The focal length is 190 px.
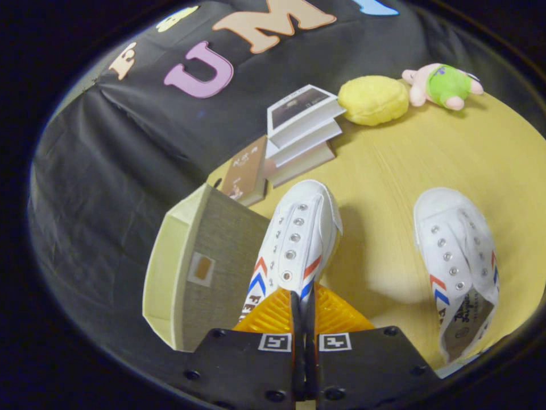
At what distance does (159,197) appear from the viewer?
874mm

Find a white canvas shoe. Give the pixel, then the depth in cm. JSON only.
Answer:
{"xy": [301, 233], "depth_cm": 14.9}

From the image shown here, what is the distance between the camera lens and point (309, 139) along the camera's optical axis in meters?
0.35

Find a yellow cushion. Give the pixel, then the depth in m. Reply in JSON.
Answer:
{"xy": [373, 99], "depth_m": 0.266}

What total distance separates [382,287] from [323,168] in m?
0.28

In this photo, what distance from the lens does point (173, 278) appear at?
324mm

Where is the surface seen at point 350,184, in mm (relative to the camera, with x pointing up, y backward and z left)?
(42, -302, -133)

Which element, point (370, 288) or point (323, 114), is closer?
point (370, 288)

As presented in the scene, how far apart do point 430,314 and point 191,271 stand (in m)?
0.29

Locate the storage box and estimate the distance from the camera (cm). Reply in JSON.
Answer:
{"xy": [221, 250], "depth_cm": 23.2}

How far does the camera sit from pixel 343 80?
538 mm

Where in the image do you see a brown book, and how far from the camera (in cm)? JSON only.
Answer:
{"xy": [247, 171], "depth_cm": 51.8}

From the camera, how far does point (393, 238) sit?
207 millimetres

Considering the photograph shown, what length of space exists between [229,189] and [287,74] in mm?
569

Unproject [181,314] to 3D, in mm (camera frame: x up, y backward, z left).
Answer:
(-130, -149, 107)

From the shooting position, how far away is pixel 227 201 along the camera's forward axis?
0.907 ft

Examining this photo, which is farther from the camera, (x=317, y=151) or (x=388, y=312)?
(x=317, y=151)

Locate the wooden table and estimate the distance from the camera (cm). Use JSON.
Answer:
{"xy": [449, 159], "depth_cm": 18.7}

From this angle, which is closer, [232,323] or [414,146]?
[232,323]

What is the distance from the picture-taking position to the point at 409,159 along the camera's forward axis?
24.2cm

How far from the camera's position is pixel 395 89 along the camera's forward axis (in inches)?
9.33

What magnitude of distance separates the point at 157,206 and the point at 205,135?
1.590ft
